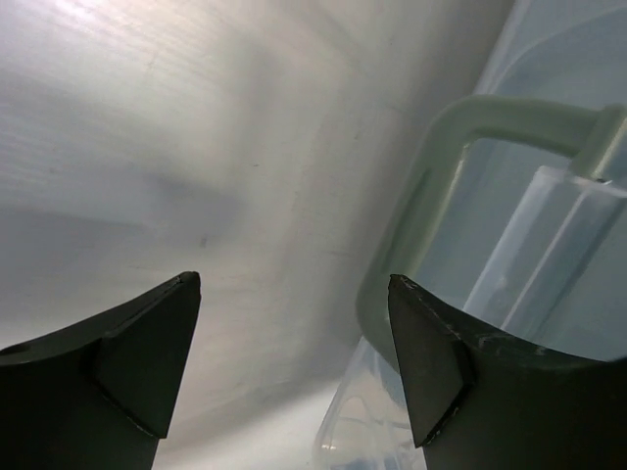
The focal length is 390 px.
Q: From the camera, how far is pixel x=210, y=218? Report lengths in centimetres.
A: about 22cm
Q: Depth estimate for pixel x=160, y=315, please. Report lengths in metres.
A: about 0.11m
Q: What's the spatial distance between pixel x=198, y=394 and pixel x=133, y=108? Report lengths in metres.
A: about 0.21m
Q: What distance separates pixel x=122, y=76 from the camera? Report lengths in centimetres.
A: about 16cm
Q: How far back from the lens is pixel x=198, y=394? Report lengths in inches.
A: about 11in
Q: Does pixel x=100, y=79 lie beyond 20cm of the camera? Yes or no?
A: no
